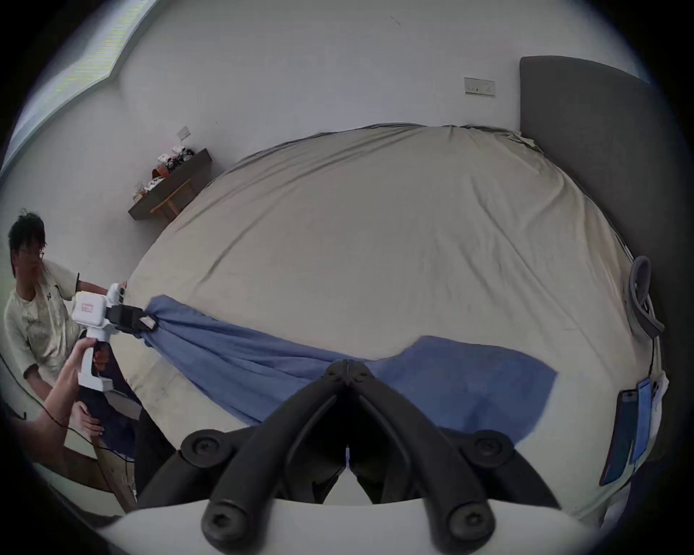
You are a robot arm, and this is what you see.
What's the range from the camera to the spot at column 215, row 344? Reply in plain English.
The spot at column 215, row 344 appears at a camera distance of 284 millimetres.
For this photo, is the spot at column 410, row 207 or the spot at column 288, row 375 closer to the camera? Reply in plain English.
Between the spot at column 410, row 207 and the spot at column 288, row 375, the lens is nearest to the spot at column 288, row 375.
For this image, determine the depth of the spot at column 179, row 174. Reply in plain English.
The z-distance from the camera to the spot at column 179, row 174 is 1076 millimetres.
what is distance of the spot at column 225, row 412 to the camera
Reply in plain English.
Relative to the camera, the spot at column 225, row 412 sits at a depth of 227 millimetres.
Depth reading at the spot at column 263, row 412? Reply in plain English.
The scene depth at the spot at column 263, row 412 is 210 millimetres.
